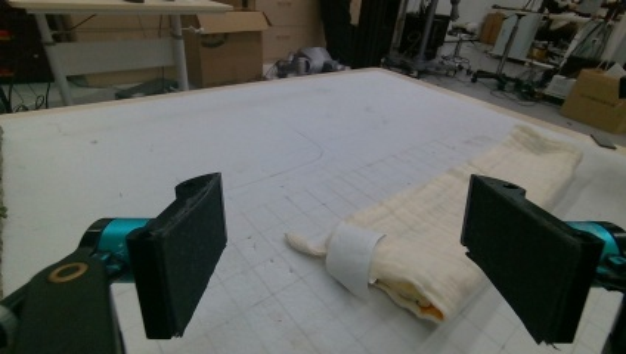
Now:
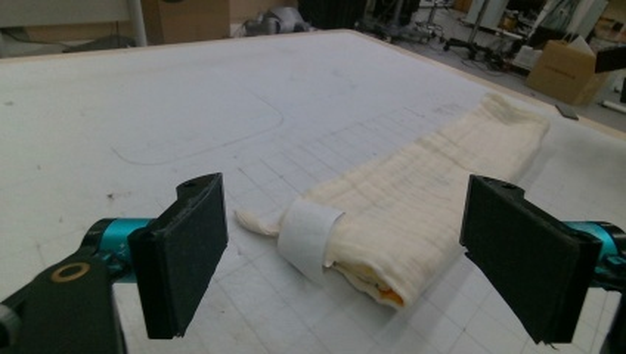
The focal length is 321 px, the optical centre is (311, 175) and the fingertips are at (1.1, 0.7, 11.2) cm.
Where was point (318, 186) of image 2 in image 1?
[359, 212]
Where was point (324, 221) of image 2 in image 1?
[367, 242]
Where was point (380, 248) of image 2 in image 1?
[419, 267]
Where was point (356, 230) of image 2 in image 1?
[396, 251]
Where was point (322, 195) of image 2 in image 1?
[363, 220]
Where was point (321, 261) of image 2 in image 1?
[366, 278]
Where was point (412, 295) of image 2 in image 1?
[451, 310]
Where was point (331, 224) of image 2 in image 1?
[374, 245]
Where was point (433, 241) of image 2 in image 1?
[468, 262]
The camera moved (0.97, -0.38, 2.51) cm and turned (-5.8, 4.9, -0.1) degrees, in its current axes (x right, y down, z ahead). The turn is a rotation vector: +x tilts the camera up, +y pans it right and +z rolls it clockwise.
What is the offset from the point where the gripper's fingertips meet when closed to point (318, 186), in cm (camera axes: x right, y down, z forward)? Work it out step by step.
Match in image 1: (359, 212)
Lens distortion: small
Corrected for the turn = (359, 212) rotated by (5.8, -4.9, 0.1) degrees = (331, 179)
Shift in x = 331 - 318 = 13 px
Pixels from centre = 331 - 311 = 20 px
Depth = (focal length * move right - pixels from centre * move ahead) / shift = (321 * 0.97 - 20 * 2.51) / 13 = (311.37 - 50.2) / 13 = 261.17 / 13 = 20.1 cm
Right of the camera = (x - centre x) * depth / focal length = (318 - 311) * 20.1 / 321 = 0.4 cm
Down from the camera = (y - centre y) * depth / focal length = (186 - 175) * 20.1 / 321 = 0.7 cm
From the fingertips = (right, down, depth) - fingertips = (0.4, 0.7, 20.1) - (1.1, 0.7, 11.2) = (-0.7, 0.0, 8.9) cm
Between the fingers? no
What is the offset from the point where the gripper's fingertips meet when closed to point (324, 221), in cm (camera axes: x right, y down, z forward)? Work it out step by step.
Match in image 1: (367, 242)
Lens distortion: small
Corrected for the turn = (367, 242) rotated by (5.8, -4.9, 0.1) degrees = (338, 208)
Shift in x = 338 - 324 = 14 px
Pixels from centre = 338 - 311 = 27 px
Depth = (focal length * move right - pixels from centre * move ahead) / shift = (321 * 0.97 - 27 * 2.51) / 14 = (311.37 - 67.77) / 14 = 243.6 / 14 = 17.4 cm
Right of the camera = (x - centre x) * depth / focal length = (324 - 311) * 17.4 / 321 = 0.7 cm
Down from the camera = (y - centre y) * depth / focal length = (221 - 175) * 17.4 / 321 = 2.5 cm
From the fingertips = (right, down, depth) - fingertips = (0.7, 2.5, 17.4) - (1.1, 0.7, 11.2) = (-0.4, 1.8, 6.2) cm
Between the fingers? no
